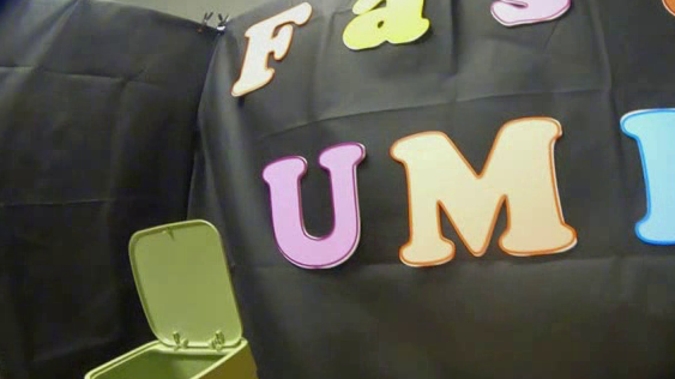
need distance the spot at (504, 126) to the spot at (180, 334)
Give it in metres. 0.69 m
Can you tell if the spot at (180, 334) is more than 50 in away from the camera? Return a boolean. False
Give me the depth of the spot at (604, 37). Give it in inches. 26 in
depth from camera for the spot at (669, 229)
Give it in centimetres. 49 cm
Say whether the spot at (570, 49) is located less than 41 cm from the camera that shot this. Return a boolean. False
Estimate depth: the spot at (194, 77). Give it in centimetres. 127 cm
